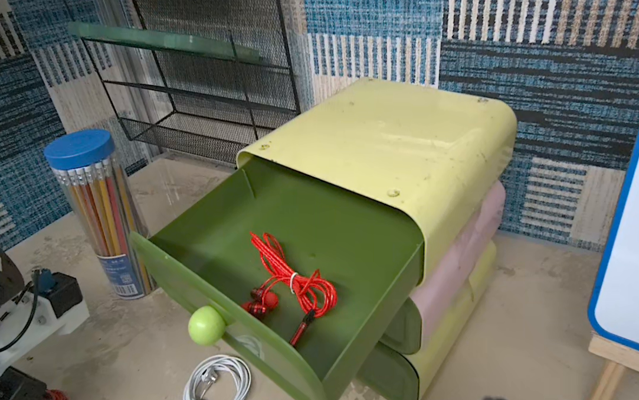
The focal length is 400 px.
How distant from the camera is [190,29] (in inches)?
29.25

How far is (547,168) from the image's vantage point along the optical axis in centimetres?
54.1

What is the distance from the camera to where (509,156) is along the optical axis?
38.1 centimetres

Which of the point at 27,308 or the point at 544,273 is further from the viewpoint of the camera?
the point at 544,273

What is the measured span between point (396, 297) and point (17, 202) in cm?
77.1

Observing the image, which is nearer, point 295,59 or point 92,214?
point 92,214

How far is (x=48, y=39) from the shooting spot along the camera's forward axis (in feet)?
2.448

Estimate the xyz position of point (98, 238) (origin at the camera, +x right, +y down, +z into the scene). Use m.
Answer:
(-0.271, 0.045, 0.515)

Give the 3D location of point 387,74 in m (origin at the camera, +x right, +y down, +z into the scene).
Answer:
(0.107, -0.179, 0.604)

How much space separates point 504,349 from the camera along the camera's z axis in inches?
16.94

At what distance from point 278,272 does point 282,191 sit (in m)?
0.093

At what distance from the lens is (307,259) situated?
1.158 feet

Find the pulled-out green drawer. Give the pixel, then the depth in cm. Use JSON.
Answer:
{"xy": [218, 238], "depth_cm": 38.3}

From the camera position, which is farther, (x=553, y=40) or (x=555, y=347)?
(x=553, y=40)

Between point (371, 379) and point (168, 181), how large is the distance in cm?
59.2

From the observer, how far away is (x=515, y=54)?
0.498 m

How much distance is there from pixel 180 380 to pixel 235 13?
20.77 inches

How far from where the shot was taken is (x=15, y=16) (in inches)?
27.49
